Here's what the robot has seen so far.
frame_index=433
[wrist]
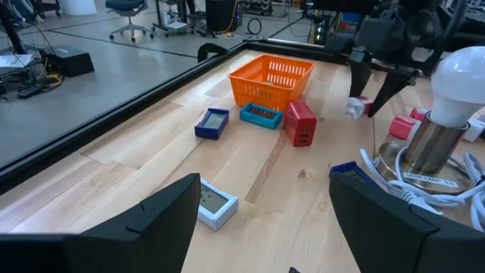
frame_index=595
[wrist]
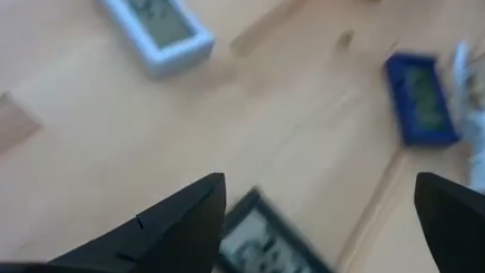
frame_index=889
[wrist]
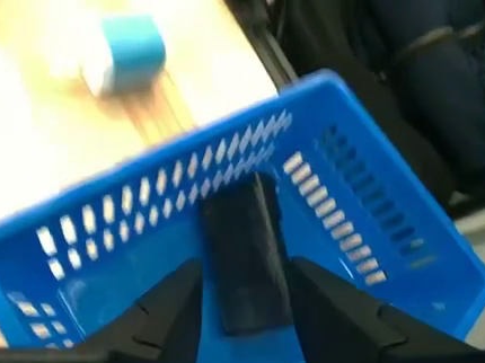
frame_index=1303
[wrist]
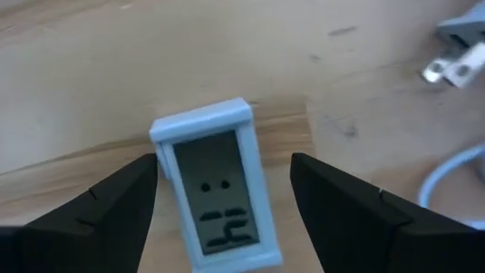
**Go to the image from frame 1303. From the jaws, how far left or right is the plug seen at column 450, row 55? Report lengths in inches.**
Right 3.0 in.

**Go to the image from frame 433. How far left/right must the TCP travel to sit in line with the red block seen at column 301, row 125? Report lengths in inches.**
Right 2.5 in.

